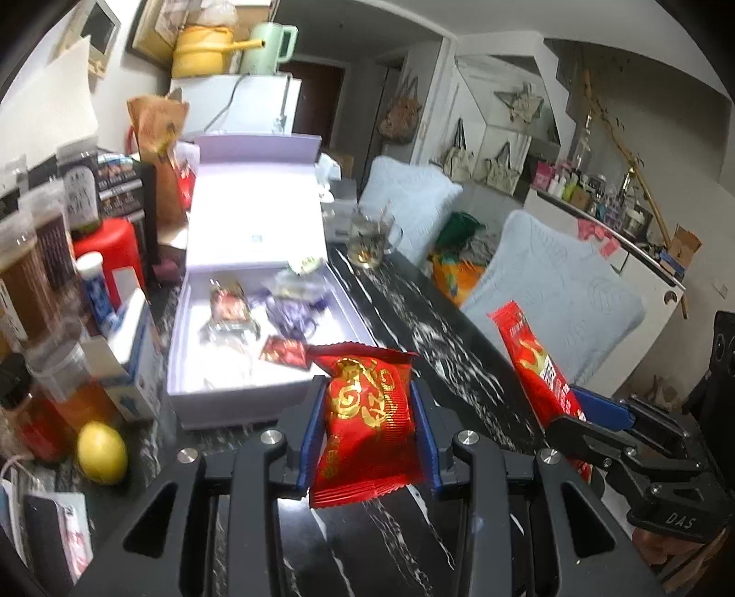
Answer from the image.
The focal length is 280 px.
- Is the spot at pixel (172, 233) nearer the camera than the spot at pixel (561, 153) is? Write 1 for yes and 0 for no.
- 1
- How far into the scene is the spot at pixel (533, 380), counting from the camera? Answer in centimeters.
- 11.5 centimeters
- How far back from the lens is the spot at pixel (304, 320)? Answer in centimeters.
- 37.3 centimeters
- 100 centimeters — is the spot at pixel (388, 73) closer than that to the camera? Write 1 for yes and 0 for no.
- 0
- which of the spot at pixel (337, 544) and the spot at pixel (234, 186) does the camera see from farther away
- the spot at pixel (234, 186)
